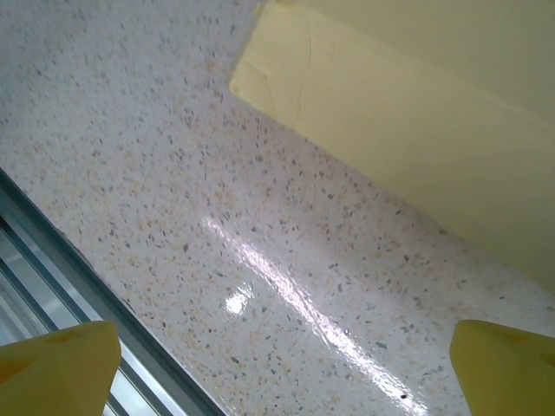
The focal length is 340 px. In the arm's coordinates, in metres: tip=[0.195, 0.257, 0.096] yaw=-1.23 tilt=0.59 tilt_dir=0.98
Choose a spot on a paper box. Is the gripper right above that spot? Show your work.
Paper box: at (417, 112)
Where the gripper would land: (345, 279)
Error right in the picture ≈ 0.035 m
Error up in the picture ≈ 0.067 m
Picture right, in the arm's axes = (cos(yaw), sin(yaw)) = (cos(-1.23), sin(-1.23)) = (0.334, -0.942)
Picture up, in the arm's axes = (-sin(yaw), cos(yaw)) = (0.942, 0.334)
Move = error right · picture right + error up · picture up = 0.035 · (0.334, -0.942) + 0.067 · (0.942, 0.334) = (0.075, -0.011) m
Target = tip + move = (0.195, 0.257) + (0.075, -0.011) = (0.270, 0.246) m
Distance to move = √(0.075² + (-0.011)²) = 0.076 m
Lined up (within 0.02 m)? 0.076 ≥ 0.02, so no
